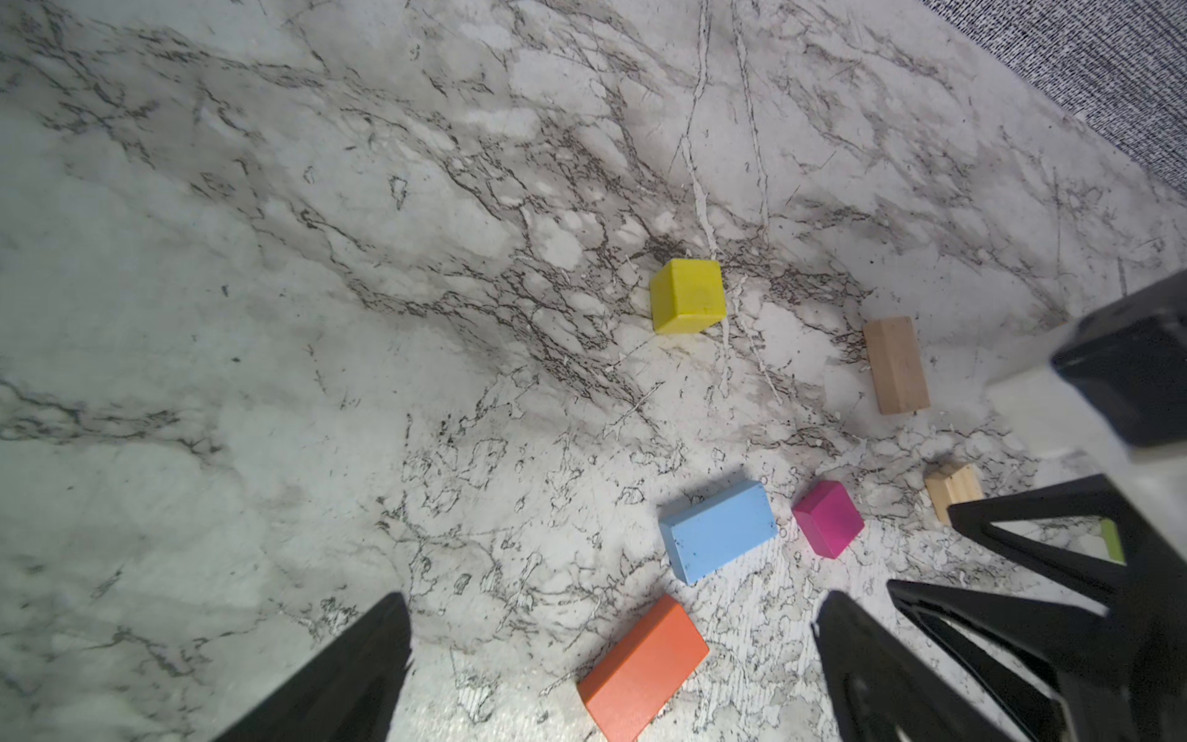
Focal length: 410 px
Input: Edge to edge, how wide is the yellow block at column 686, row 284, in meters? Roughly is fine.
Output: 0.04 m
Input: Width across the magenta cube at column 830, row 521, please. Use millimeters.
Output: 34 mm
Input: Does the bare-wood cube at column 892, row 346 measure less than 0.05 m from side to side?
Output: yes
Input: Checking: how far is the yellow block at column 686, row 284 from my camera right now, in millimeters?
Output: 215 mm
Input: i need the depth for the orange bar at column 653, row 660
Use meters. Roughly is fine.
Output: 0.20 m
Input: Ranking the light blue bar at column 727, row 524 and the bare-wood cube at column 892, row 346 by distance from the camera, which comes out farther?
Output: the bare-wood cube
